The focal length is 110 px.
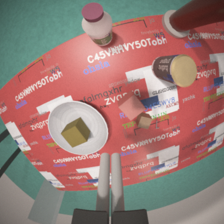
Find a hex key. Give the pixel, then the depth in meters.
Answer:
(156, 125), 0.357 meters

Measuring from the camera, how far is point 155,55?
276mm

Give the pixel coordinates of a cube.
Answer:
[143,120]

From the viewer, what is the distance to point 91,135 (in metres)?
0.370

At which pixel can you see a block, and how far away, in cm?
(131, 105), 28.1 cm

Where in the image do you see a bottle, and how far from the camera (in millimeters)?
[96,24], 137 millimeters

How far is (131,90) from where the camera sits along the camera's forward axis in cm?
30.9

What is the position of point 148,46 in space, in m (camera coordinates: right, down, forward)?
(0.102, -0.180, 0.266)

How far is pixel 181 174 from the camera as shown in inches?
75.84

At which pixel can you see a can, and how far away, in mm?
(175, 69), 177 mm

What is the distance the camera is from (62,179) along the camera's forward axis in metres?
0.501

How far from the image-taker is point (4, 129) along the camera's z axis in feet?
4.924

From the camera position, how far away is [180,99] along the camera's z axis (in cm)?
32.5

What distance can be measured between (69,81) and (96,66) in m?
0.090

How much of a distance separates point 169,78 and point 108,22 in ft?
0.510

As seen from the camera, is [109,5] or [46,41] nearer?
[109,5]

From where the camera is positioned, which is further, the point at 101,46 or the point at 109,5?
the point at 109,5

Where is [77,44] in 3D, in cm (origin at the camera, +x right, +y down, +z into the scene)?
(-9.3, -18.7, 26.4)

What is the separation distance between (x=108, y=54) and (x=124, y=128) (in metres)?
0.233

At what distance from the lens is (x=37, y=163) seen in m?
0.458

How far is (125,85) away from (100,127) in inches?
5.78

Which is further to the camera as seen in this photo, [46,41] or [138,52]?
[46,41]

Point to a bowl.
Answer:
(89, 118)
